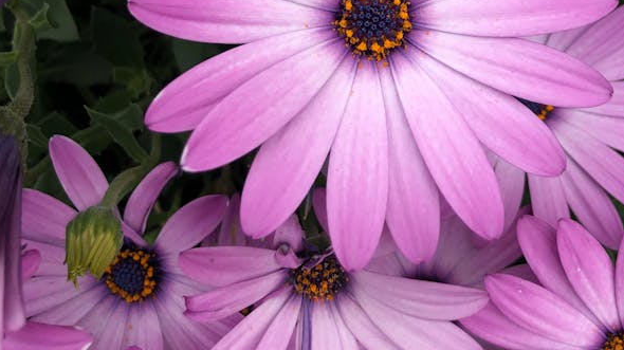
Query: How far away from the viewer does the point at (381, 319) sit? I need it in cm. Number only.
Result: 22.2
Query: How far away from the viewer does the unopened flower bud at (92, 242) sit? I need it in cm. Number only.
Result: 20.3
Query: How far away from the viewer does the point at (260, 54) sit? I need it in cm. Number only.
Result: 20.1
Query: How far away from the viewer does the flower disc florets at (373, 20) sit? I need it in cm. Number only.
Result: 21.2
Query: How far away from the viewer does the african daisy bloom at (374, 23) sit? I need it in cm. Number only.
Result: 21.2
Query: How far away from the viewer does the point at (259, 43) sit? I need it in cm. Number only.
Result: 20.2
